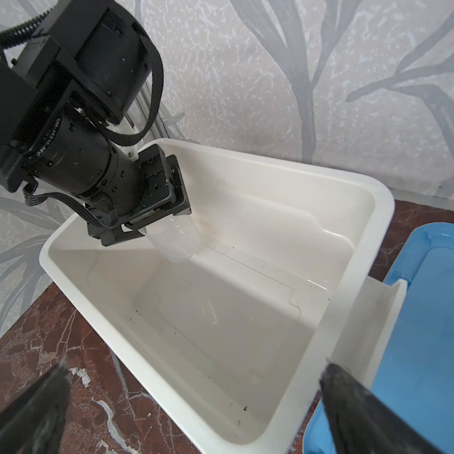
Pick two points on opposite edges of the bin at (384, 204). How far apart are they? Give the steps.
True size ≈ 24.1 cm
Opposite edges: (148, 391), (252, 154)
Size in the image = √((252 - 148)² + (391 - 154)²) = 259 px
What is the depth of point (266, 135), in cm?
51.3
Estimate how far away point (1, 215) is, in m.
0.50
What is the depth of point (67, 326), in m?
0.46
